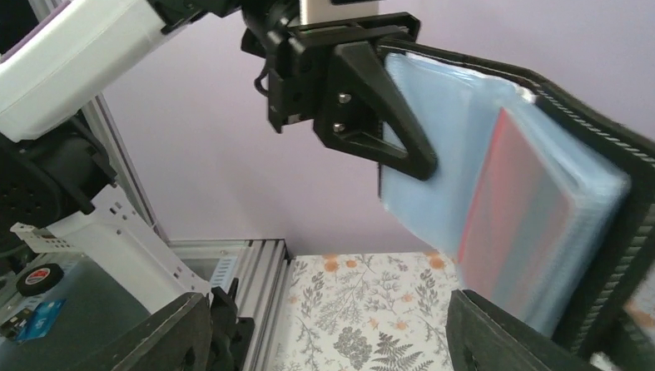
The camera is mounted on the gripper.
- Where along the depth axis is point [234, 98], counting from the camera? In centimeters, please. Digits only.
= 62.8
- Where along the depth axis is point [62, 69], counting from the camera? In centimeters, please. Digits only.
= 27.4
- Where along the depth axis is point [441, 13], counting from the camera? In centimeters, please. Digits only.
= 52.9
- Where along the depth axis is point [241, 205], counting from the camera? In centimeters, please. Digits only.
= 75.2
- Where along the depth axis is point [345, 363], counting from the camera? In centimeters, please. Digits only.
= 53.6
